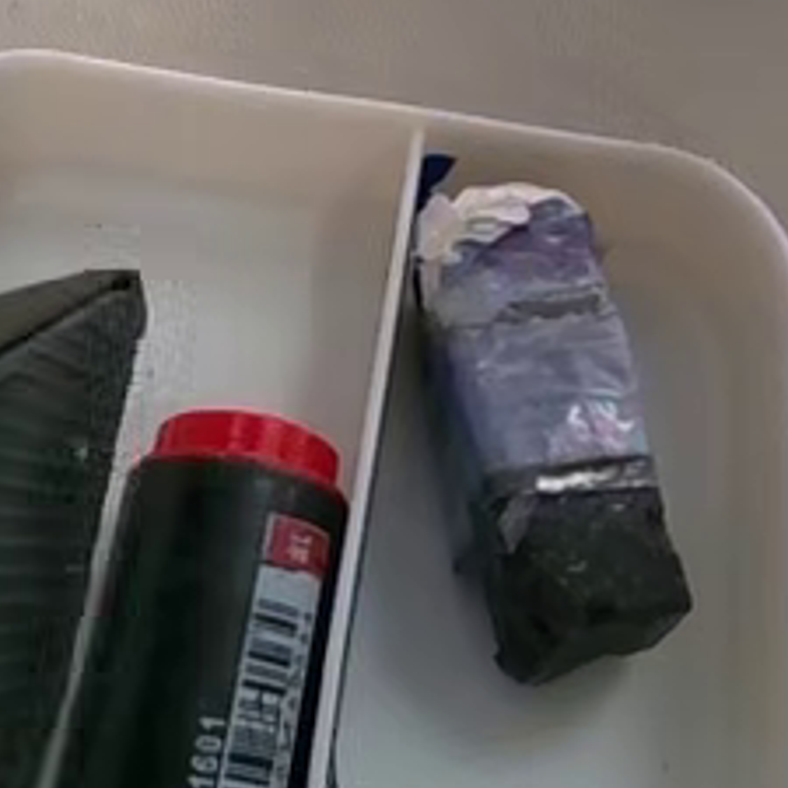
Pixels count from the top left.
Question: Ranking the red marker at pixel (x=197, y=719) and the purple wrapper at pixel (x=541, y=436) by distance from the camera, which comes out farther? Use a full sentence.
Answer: In terms of distance to the camera, between the red marker at pixel (x=197, y=719) and the purple wrapper at pixel (x=541, y=436) the larger belongs to the purple wrapper.

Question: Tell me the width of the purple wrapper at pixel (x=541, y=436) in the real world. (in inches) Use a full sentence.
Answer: The purple wrapper at pixel (x=541, y=436) is approximately 0.8 inches in width.

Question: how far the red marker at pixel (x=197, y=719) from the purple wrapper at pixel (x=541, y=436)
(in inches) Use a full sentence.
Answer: The real-world distance between the red marker at pixel (x=197, y=719) and the purple wrapper at pixel (x=541, y=436) is approximately 1.6 inches.

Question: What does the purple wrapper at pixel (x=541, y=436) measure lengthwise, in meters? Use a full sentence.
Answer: Tip to tip, the purple wrapper at pixel (x=541, y=436) measures about 0.048 meters.

